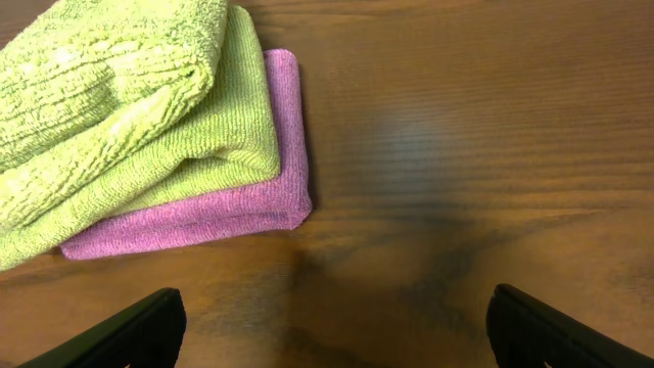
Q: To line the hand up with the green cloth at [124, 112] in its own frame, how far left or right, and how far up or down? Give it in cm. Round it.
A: left 8cm; up 4cm
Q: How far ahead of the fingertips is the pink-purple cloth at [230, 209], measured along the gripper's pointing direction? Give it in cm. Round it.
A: 8cm
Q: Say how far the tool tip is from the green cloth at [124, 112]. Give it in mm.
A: 111mm
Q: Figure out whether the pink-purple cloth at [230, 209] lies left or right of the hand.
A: left
